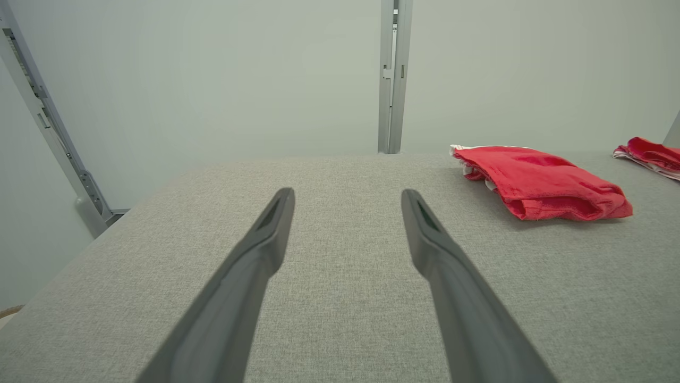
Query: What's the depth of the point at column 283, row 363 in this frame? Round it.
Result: 7 in.
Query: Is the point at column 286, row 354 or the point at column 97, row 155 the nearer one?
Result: Pretty sure it's the point at column 286, row 354.
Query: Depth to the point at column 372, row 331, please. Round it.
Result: Looks like 8 in.
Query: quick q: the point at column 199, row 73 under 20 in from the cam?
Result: no
